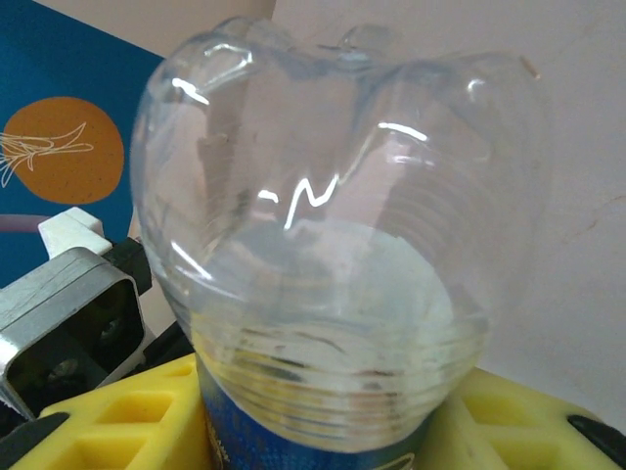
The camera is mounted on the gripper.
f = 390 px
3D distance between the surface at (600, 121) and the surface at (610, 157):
25 millimeters.
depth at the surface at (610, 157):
235 millimeters.
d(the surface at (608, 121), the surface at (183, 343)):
282 millimeters.
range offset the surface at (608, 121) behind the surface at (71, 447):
180 millimeters.
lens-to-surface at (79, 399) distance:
69 millimeters.
